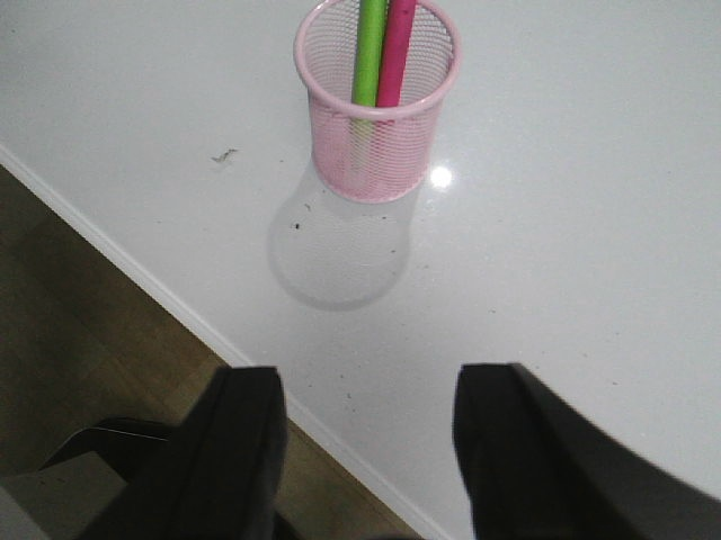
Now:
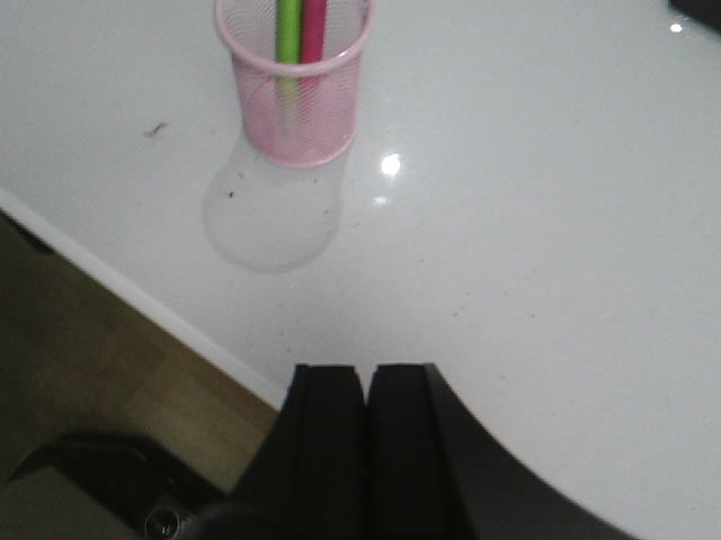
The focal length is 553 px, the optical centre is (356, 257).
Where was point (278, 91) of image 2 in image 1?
[353, 131]
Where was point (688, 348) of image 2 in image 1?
out of view
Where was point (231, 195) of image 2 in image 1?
[297, 227]
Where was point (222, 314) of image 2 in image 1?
[283, 352]
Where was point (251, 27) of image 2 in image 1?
[331, 60]
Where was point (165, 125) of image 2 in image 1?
[234, 151]
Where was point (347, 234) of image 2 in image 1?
[413, 276]
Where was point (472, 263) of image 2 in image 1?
[544, 316]
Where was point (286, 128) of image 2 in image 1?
[359, 166]
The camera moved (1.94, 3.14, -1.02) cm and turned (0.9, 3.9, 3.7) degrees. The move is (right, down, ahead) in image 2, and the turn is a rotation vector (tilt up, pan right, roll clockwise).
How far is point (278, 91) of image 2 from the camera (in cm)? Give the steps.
Same point in image 1: (353, 131)
Lens distortion: small
With the camera's turn undone = (353, 131) rotated by (-0.9, -3.9, -3.7) degrees = (308, 141)
Disparity in y = 141 − 91 = 50 px
Pixels from centre = 141 − 257 = -116 px
Depth = (focal length × move down − pixels from centre × move ahead) / disparity = (553 × 3.14 − (-116) × (-1.02)) / 50 = (1736.42 − 118.32) / 50 = 1618.1 / 50 = 32.4 cm
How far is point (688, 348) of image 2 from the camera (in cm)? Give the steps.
Same point in image 1: out of view, so can't triangulate
Depth ≈ 35.1 cm
